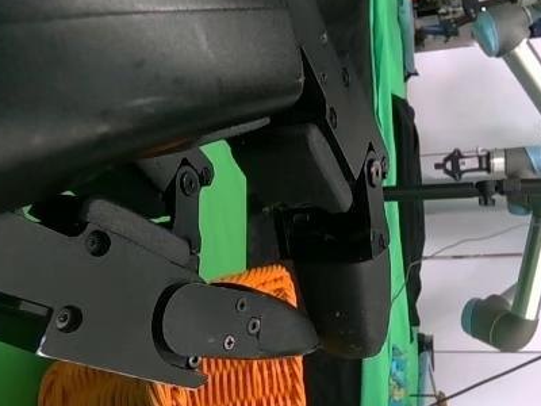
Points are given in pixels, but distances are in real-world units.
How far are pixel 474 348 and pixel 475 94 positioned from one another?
0.996 m

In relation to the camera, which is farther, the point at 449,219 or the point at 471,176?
the point at 449,219

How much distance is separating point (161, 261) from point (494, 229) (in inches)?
81.03

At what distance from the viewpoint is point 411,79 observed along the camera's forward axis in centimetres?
211.5

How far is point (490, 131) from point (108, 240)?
2142 mm

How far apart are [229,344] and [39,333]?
44 mm

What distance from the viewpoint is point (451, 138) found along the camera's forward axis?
6.796 feet

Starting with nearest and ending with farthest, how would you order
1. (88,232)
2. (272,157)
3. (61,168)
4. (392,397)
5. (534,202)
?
(61,168)
(88,232)
(272,157)
(392,397)
(534,202)

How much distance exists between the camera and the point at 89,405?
0.760 ft

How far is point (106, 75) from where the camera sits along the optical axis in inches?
2.62

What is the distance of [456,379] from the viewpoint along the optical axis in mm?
2030

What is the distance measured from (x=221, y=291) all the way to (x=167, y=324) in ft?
0.055

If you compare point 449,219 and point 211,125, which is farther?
point 449,219

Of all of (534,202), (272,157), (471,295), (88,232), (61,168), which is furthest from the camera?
(471,295)

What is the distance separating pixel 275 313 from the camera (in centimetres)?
13.1

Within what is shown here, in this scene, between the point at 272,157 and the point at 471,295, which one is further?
the point at 471,295

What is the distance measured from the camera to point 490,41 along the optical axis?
1487 millimetres

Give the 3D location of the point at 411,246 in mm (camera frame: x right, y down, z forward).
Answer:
(322, 100, 1187)

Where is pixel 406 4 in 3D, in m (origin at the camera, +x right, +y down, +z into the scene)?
(0.397, -0.574, 1.562)

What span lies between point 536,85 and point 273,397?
1.500m

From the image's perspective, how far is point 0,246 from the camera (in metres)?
0.075

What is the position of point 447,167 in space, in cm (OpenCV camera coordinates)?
(51.7, -10.4, 153.2)

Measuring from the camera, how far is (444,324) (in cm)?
203.8
